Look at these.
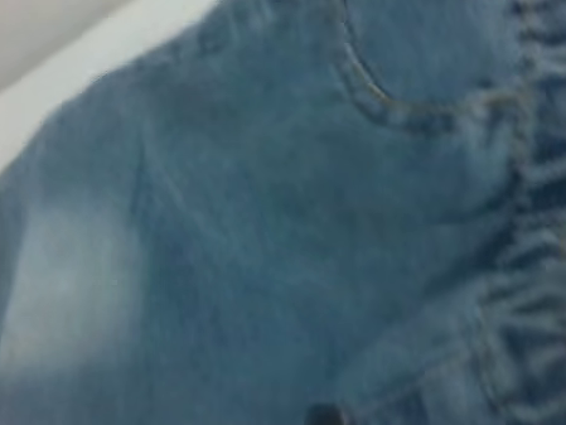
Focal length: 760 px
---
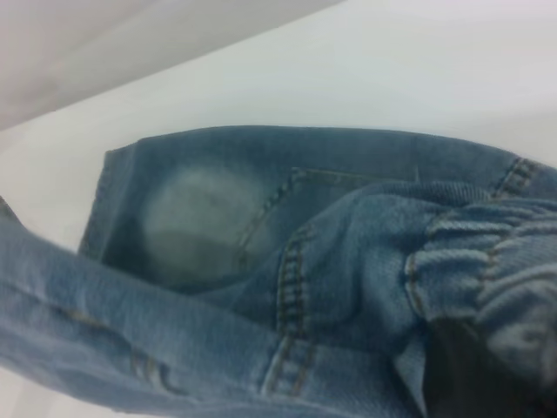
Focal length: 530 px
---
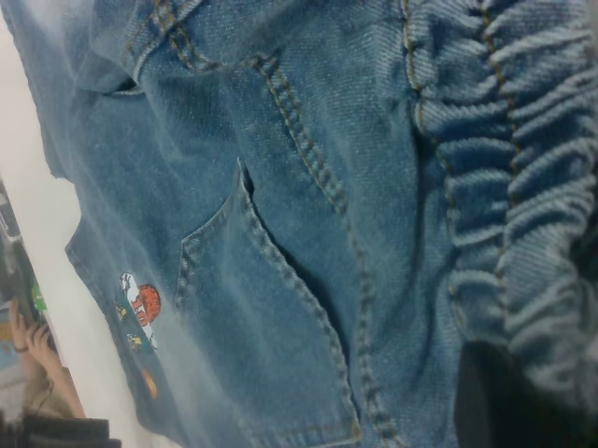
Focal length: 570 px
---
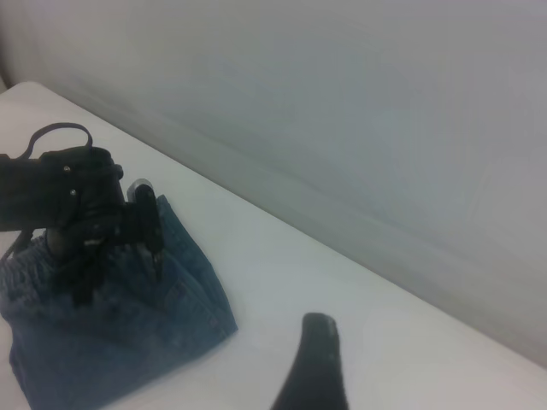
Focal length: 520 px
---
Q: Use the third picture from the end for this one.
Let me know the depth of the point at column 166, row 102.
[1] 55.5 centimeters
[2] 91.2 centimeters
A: 1
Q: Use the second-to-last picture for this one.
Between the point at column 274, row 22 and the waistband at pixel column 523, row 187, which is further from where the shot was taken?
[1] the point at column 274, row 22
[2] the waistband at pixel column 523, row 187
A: 1
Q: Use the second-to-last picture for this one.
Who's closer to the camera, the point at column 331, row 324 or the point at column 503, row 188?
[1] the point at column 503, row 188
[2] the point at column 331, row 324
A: 1
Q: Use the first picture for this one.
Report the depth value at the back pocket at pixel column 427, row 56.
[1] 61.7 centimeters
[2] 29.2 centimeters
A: 2
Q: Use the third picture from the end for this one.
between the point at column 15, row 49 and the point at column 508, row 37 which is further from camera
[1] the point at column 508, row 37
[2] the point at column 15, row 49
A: 2
